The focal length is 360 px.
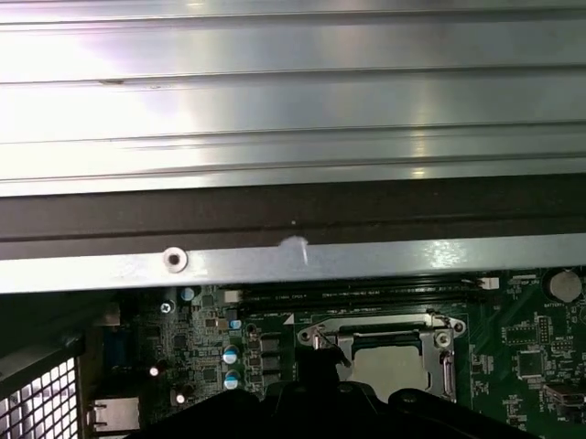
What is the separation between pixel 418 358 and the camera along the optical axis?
0.212 m

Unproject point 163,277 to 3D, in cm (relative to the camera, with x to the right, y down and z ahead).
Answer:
(-2.5, 1.0, 6.9)

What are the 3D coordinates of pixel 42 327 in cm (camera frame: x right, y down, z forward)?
(-8.8, 3.6, 12.6)

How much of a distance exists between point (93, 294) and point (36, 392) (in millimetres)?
47

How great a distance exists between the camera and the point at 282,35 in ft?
0.806

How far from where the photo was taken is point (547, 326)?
0.223m

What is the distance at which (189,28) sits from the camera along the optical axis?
9.59 inches

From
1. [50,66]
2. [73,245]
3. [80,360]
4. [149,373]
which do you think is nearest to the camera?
[73,245]

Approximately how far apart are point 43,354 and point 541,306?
0.265 metres

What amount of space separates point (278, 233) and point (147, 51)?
0.231 m

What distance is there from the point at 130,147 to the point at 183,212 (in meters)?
0.204

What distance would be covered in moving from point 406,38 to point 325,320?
0.198m

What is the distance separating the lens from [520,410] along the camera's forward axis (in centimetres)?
22.2

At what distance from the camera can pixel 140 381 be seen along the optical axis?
0.201 m

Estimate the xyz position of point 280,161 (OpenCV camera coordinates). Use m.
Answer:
(-0.008, -0.043, 0.248)

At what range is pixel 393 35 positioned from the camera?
0.248 m

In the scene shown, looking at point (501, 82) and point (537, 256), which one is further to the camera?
point (501, 82)

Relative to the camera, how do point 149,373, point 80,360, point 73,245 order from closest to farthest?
point 73,245 → point 80,360 → point 149,373

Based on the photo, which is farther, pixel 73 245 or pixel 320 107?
pixel 320 107

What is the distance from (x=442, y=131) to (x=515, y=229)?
0.655 feet

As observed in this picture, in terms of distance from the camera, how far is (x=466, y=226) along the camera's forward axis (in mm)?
71

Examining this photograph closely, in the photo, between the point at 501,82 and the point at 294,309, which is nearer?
the point at 294,309

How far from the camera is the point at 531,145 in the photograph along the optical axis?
0.250 metres
